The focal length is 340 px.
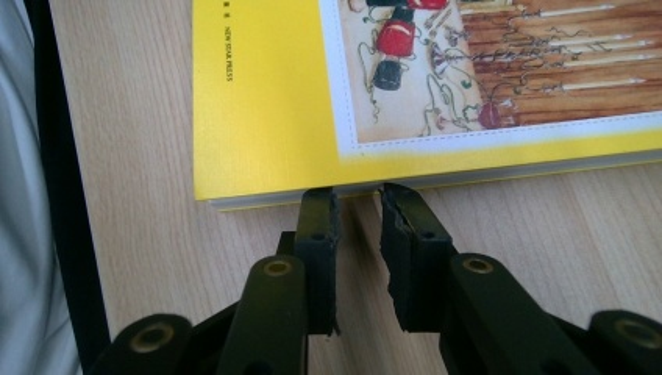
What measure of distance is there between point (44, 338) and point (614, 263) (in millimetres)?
243

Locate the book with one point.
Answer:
(266, 100)

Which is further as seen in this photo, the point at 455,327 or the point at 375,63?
the point at 375,63

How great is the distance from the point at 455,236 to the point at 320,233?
0.06 meters

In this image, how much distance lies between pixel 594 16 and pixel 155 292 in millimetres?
168

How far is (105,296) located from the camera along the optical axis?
10.9cm

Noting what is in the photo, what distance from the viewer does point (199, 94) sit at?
0.10 meters

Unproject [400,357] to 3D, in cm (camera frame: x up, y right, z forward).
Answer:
(-5.3, 2.2, 10.5)

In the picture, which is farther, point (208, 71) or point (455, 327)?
point (208, 71)

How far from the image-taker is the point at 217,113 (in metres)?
0.10

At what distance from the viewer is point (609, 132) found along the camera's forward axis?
0.10 meters

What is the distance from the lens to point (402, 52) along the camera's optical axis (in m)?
0.11

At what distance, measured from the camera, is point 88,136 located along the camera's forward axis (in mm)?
119

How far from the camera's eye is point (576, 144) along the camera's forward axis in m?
0.10

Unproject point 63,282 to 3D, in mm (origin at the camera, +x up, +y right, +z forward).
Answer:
(-48, -134, 169)

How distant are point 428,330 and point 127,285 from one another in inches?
3.71

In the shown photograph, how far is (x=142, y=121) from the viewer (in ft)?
0.40

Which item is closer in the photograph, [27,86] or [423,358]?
[423,358]
